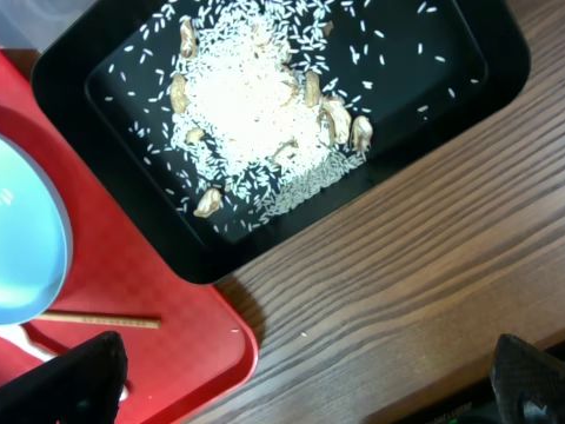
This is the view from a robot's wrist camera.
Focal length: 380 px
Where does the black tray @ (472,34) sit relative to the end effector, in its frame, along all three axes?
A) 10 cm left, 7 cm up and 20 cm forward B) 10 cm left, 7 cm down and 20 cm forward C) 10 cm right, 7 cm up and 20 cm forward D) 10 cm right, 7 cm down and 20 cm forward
C
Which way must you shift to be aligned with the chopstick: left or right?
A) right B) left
B
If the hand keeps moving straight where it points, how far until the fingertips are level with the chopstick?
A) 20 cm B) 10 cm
A
